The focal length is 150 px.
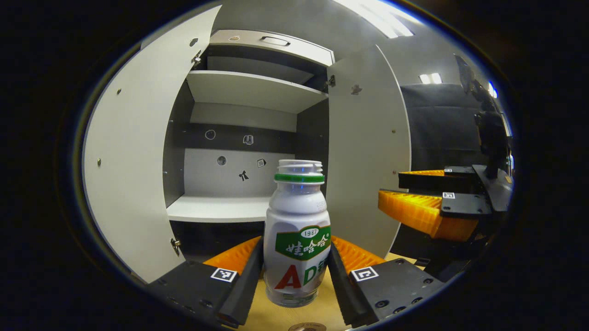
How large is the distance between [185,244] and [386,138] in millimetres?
718

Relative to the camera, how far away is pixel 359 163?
1.144 feet

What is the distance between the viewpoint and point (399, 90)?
22.5 cm

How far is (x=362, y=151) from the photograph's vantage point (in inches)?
13.38

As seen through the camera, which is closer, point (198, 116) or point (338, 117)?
point (338, 117)

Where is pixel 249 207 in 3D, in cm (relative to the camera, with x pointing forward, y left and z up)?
(43.0, 13.9, -13.8)

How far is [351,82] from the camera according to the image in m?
0.35

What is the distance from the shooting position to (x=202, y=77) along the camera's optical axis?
0.30 m

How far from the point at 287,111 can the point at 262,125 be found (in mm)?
148

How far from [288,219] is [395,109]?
0.34 m

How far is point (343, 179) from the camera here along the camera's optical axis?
0.40 meters

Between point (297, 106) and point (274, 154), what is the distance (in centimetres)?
26.5

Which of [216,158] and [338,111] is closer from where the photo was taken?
[338,111]

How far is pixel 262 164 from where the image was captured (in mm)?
633

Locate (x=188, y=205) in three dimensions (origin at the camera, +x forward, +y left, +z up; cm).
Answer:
(35.5, 32.2, -12.9)

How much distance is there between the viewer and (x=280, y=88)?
1.417 ft

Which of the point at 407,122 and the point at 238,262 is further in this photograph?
the point at 407,122
